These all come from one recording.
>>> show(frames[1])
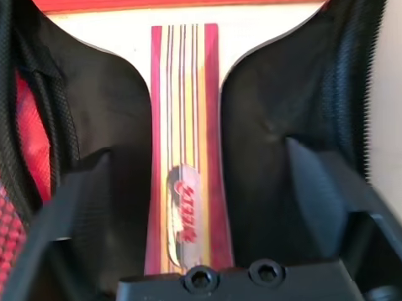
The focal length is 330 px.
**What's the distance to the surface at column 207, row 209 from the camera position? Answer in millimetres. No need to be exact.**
115 millimetres

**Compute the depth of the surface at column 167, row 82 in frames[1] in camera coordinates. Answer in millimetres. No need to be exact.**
114 millimetres

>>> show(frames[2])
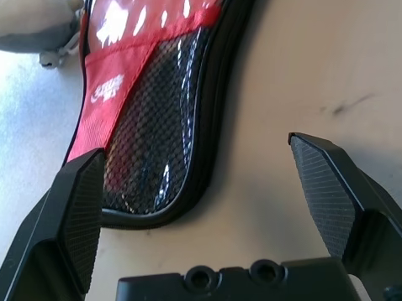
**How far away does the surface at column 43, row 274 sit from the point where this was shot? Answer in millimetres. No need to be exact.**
81 millimetres

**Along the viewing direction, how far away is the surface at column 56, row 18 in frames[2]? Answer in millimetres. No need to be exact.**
271 millimetres

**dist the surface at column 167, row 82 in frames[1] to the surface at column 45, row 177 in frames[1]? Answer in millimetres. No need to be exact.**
63 millimetres

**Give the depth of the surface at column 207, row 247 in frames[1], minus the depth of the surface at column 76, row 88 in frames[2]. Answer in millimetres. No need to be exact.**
-159 millimetres

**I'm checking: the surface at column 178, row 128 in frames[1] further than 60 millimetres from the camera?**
Yes

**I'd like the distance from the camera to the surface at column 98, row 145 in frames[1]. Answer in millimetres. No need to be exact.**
129 millimetres

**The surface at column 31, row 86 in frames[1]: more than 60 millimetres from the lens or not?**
Yes

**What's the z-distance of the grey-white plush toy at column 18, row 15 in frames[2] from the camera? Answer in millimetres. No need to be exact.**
261 millimetres

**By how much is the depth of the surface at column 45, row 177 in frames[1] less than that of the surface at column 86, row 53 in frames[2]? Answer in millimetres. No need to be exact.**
112 millimetres

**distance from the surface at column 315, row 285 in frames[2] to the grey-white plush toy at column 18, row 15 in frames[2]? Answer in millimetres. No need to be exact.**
294 millimetres

